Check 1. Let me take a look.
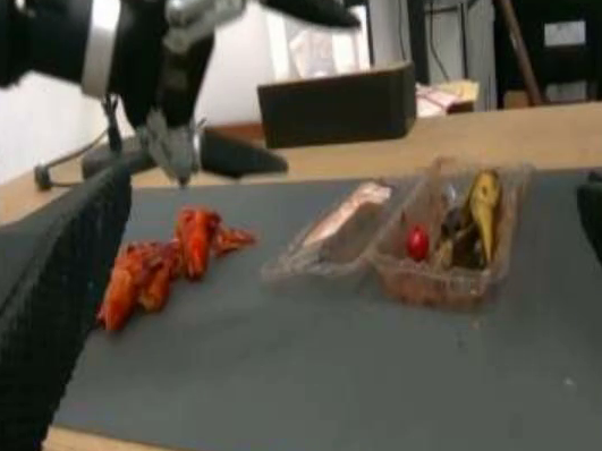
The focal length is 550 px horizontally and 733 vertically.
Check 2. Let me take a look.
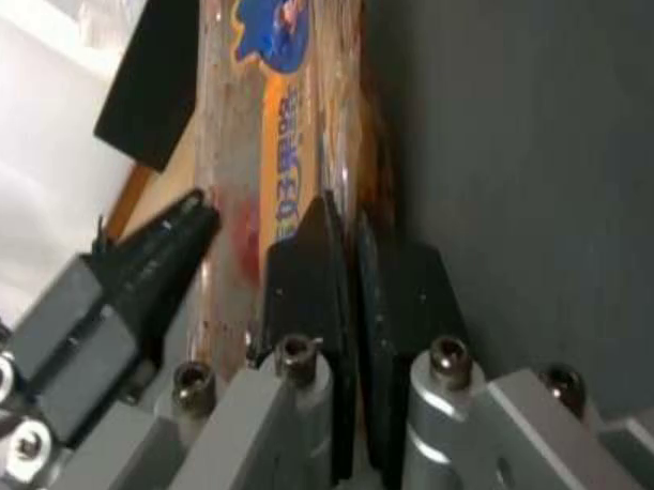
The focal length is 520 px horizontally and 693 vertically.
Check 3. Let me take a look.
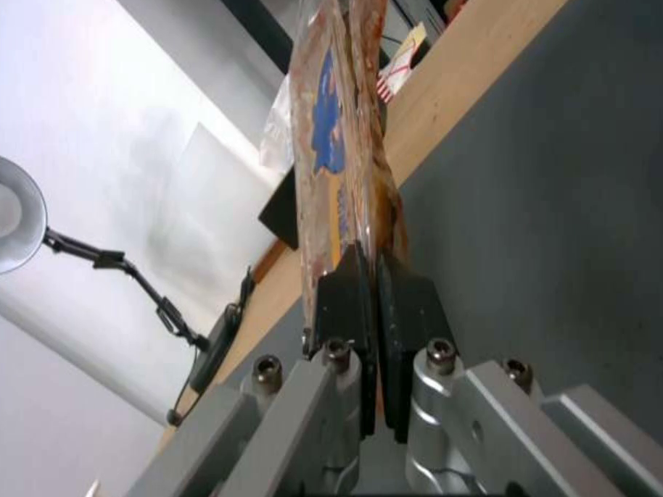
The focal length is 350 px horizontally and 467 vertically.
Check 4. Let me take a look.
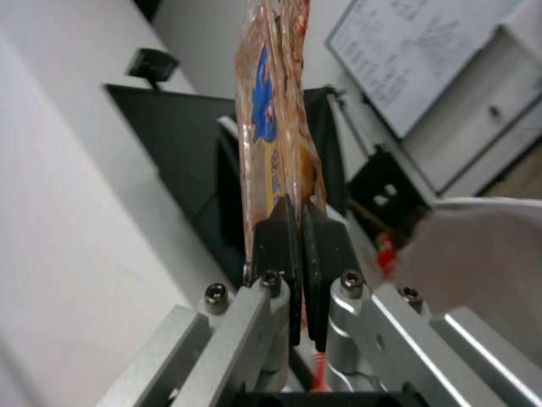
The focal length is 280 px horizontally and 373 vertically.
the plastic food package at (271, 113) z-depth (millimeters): 164
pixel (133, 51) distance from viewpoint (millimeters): 1447
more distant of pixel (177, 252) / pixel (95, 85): pixel (95, 85)
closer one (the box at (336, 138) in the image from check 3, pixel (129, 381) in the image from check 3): box at (336, 138) in the image from check 3
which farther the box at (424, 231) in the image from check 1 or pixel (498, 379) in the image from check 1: box at (424, 231) in the image from check 1
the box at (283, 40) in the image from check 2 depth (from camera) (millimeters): 174
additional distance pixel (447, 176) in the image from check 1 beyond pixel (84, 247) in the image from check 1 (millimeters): 468
